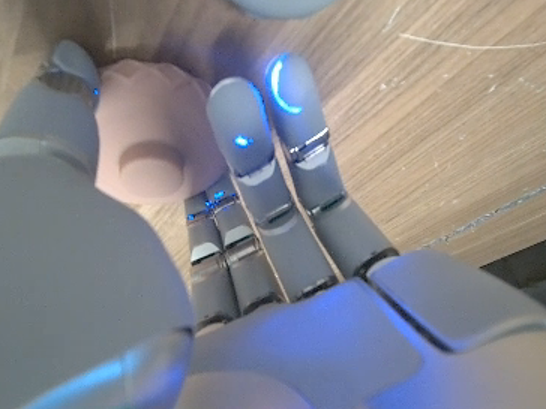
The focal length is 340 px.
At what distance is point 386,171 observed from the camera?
246 millimetres

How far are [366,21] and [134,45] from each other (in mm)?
91

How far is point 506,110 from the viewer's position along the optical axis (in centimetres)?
22.1

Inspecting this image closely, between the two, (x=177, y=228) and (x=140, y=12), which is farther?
(x=177, y=228)

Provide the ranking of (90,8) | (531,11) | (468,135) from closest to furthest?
(90,8)
(531,11)
(468,135)

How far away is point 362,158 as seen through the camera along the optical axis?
223mm

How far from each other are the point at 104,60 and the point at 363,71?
0.112 meters

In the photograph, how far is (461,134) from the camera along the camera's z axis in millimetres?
231

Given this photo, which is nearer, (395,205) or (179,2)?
(179,2)

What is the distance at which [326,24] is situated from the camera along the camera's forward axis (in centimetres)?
13.8

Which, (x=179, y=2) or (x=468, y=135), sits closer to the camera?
(x=179, y=2)

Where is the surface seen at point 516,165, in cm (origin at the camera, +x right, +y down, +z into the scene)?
(20.1, -2.8, 29.3)

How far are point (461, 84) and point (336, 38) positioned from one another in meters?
0.087

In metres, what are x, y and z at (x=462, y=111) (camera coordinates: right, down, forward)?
(0.112, -0.050, 0.210)

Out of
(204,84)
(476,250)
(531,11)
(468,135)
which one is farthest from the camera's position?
(476,250)

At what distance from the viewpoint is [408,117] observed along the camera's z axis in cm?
20.1

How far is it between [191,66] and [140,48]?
0.020 m

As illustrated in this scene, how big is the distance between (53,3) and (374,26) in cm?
11.7

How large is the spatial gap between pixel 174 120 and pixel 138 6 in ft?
0.115

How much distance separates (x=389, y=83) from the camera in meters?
0.174

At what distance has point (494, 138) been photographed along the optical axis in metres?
0.247

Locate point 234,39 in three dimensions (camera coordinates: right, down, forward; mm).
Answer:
(-15, -58, 132)

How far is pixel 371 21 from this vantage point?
0.143 meters
